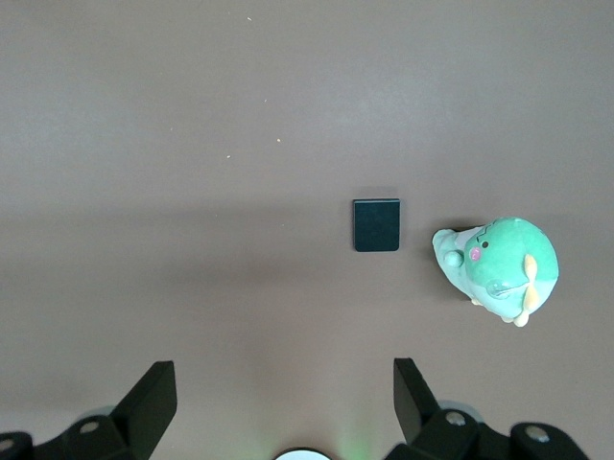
For a two-finger grasp, how wide is the small black phone at (376,225)? Answer in cm. Roughly is fine.

7 centimetres

Which is the more faraway one, the small black phone at (376,225) or the green plush dinosaur at (499,264)?

the small black phone

